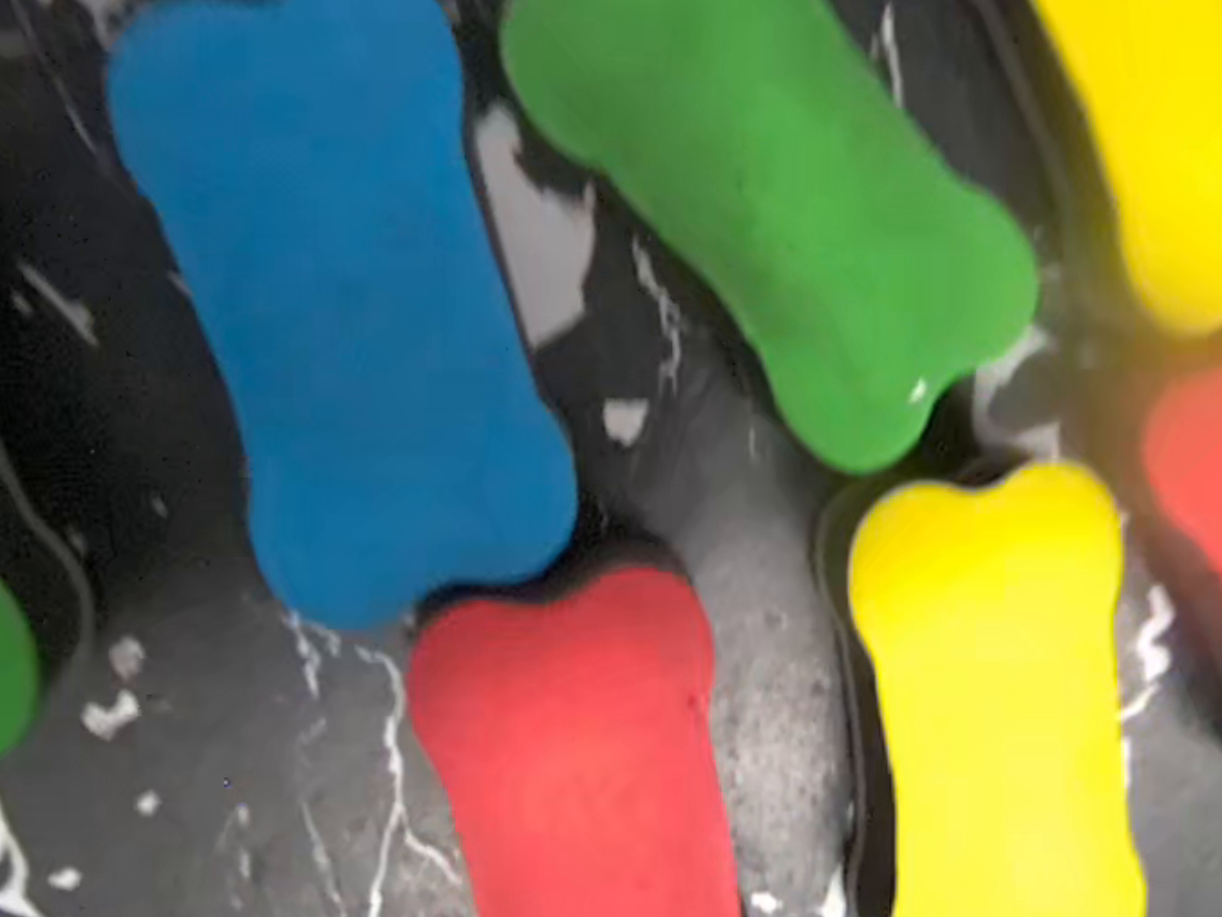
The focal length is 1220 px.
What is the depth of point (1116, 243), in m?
0.16
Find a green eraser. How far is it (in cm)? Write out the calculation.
Position in the image: (693, 76)
Edges: (671, 246), (876, 74)
Size in pixels = sqrt((876 - 671)^2 + (246 - 74)^2) = 268 px
Physical size ≈ 3.2 cm
Depth = focal length * physical size / size in pixels = 1220 * 3.2 / 268 = 14.6 cm
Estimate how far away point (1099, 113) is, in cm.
15.8
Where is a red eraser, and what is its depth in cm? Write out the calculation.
Position in the image: (561, 695)
Edges: (473, 887), (729, 831)
Size in pixels = sqrt((729 - 473)^2 + (887 - 831)^2) = 262 px
Physical size ≈ 3.2 cm
Depth = focal length * physical size / size in pixels = 1220 * 3.2 / 262 = 14.9 cm
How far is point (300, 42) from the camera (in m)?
0.14
